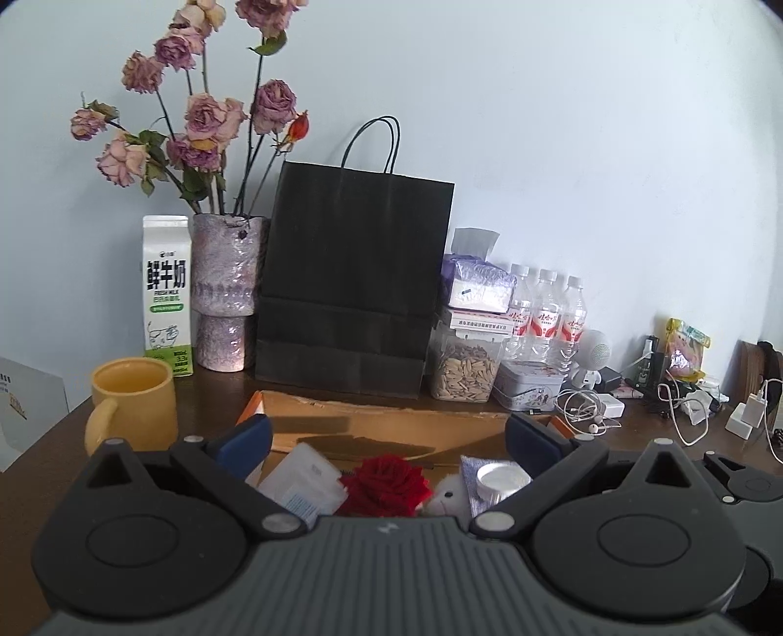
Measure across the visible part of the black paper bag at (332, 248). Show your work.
Real size ≈ 24.6 cm
Opposite edges: (269, 239), (440, 265)
Size in the image = √((440 - 269)² + (265 - 239)²) = 173 px
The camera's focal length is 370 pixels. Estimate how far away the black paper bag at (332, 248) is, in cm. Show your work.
Depth = focal length · real size / size in the image = 370 · 24.6 / 173 = 52.6 cm
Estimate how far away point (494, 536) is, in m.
0.054
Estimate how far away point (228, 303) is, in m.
0.492
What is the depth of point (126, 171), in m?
0.343
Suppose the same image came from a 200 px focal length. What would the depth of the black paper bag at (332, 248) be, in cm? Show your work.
Depth = focal length · real size / size in the image = 200 · 24.6 / 173 = 28.4 cm
